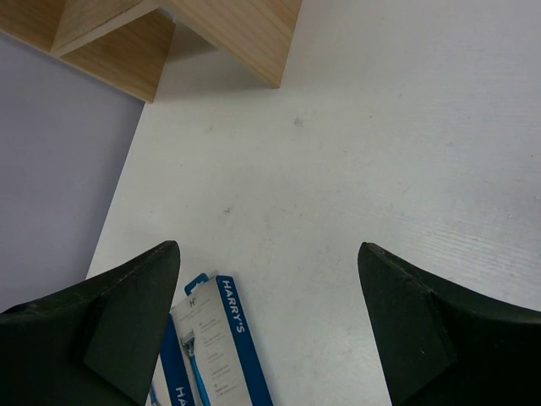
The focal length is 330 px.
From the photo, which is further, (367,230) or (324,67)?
(324,67)

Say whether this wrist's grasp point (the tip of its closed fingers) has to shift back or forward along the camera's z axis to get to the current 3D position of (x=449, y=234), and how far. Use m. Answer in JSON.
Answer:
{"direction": "forward", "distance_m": 0.165}

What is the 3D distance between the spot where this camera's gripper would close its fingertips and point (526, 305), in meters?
0.25

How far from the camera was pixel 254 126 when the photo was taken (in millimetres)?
524

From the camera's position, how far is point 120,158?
2.694ft

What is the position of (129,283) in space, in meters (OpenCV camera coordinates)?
(-0.041, 0.024, 0.098)

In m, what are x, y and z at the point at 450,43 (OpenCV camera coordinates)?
(0.195, -0.170, 0.354)

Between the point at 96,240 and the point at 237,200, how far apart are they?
50.5 centimetres

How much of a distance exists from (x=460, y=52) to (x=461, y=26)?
0.03 m

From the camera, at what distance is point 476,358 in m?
0.06

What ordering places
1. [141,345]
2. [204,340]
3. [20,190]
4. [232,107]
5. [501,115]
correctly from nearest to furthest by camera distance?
[141,345] < [501,115] < [204,340] < [232,107] < [20,190]

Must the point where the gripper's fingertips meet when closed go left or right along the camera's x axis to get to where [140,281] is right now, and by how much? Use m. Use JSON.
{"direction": "left", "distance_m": 0.038}

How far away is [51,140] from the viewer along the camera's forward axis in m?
0.71

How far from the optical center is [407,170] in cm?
35.3

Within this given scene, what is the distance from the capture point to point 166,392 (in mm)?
412

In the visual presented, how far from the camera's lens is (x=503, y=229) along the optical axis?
0.29 metres

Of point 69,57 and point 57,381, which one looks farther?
point 69,57

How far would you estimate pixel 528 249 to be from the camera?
0.898 ft

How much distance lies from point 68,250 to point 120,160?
0.25m

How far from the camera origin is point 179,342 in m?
0.47

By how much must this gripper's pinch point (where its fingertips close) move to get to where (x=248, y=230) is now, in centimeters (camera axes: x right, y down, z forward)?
(-2.7, 2.3, 33.2)

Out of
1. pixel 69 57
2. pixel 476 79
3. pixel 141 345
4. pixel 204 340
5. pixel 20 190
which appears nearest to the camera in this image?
pixel 141 345

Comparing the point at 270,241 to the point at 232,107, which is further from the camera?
the point at 232,107

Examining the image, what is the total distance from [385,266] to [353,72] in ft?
1.22

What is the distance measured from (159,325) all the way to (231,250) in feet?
1.22

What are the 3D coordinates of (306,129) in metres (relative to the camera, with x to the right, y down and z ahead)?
(0.051, -0.098, 0.455)
